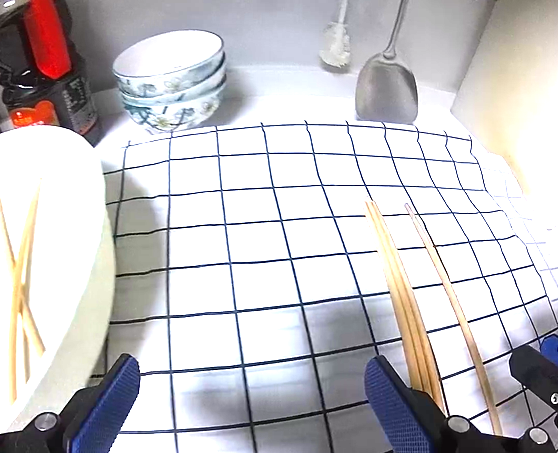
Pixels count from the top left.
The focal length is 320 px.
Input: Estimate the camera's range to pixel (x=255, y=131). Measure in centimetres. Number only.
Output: 31.3
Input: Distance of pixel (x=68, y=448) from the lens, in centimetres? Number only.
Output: 5.0
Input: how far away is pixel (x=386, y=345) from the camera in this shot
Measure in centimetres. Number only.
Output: 20.7
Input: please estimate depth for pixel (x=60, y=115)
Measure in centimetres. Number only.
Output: 25.5
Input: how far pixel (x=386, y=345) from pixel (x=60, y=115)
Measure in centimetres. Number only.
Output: 36.6
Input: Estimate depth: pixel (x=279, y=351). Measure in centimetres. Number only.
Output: 19.6
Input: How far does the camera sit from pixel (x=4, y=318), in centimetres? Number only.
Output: 15.6
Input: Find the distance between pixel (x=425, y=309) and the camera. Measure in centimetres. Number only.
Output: 23.0
